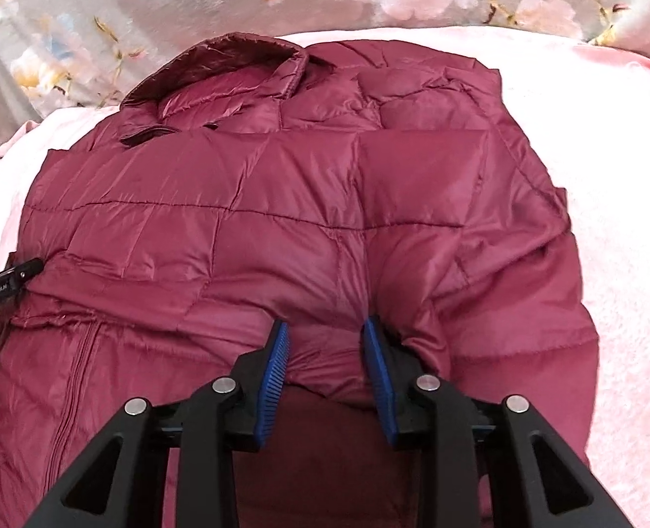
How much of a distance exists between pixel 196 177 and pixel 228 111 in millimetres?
120

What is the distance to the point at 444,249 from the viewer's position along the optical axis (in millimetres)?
112

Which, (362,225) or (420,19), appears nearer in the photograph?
(362,225)

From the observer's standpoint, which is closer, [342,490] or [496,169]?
[342,490]

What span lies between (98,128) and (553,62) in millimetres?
613

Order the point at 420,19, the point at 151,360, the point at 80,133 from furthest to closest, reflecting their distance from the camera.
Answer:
the point at 80,133 → the point at 420,19 → the point at 151,360

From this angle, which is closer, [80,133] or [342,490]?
[342,490]

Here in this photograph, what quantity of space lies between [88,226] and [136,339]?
0.118m

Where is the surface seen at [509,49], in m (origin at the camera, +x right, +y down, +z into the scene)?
(0.239, -0.274, 0.263)

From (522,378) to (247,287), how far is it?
4.65 inches

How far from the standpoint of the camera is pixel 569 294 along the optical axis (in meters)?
0.098

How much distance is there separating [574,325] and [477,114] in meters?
0.123

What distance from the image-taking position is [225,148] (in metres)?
0.182

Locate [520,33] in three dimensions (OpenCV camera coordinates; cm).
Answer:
(28.3, -32.6, 27.1)

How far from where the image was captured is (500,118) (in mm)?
139

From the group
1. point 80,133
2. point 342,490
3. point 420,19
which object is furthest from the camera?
point 80,133

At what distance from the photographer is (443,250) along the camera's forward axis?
4.38 inches

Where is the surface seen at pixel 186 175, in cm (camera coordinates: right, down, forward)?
(-9.1, -5.7, 17.9)

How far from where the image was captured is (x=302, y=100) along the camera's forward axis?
0.656 ft

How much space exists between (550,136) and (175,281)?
273 millimetres

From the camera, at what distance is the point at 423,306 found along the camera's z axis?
0.104 metres

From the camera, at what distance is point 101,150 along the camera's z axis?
259 mm

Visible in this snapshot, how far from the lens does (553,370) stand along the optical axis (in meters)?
0.084
